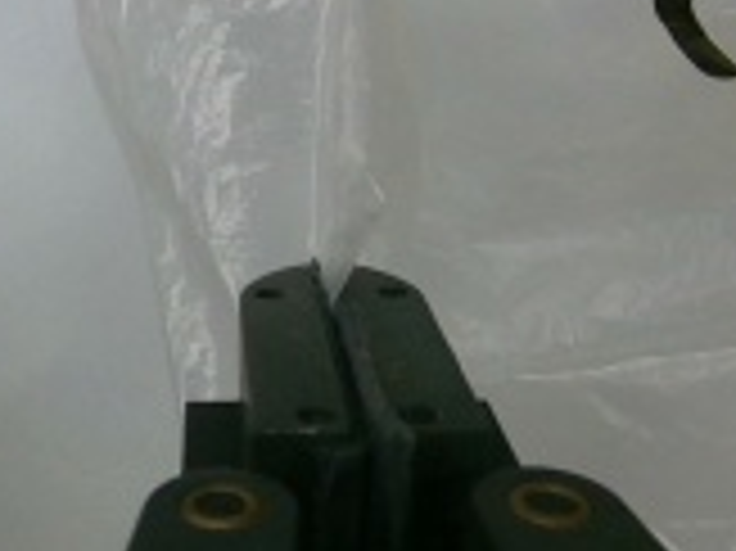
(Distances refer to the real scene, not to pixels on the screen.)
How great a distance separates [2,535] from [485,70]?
12.4 cm

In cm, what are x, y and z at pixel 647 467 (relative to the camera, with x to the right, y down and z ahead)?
(4.2, 3.0, 15.7)

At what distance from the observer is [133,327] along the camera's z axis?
17.9cm

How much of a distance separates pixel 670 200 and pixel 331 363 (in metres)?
0.10

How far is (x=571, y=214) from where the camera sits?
179mm

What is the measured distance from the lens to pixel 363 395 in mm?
90

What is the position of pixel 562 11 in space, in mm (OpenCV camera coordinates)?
(37, -51, 195)

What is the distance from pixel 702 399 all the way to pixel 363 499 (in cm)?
9.5

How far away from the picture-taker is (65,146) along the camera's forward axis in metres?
0.20

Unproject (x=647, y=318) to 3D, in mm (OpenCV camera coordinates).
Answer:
(46, 7, 170)

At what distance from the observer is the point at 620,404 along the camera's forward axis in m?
0.16

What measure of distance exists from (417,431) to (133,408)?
0.343ft

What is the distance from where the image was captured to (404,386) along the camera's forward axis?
0.288 feet

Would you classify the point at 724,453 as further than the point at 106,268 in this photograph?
No

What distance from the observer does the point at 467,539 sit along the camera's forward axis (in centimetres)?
7.4

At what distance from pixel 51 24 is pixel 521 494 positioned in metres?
0.17

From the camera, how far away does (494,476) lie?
0.08 meters

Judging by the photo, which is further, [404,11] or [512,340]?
[404,11]

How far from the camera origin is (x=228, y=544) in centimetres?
6.7
